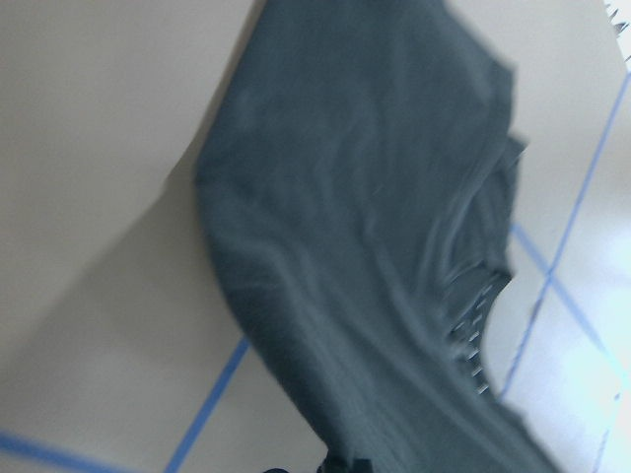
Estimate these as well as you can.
Query: camera to point (40, 372) distance pls
Result: 274 millimetres.
Query: Find the distance between point (199, 101) and the camera.
Result: 324 millimetres.
Query: Give me the range from the camera to point (53, 112).
Result: 270 millimetres.
Query: whats closer to the camera point (398, 205) or point (4, 150)
Result: Point (4, 150).
Query: Which is the more distant of point (455, 184) and point (8, 386)?
Result: Point (455, 184).
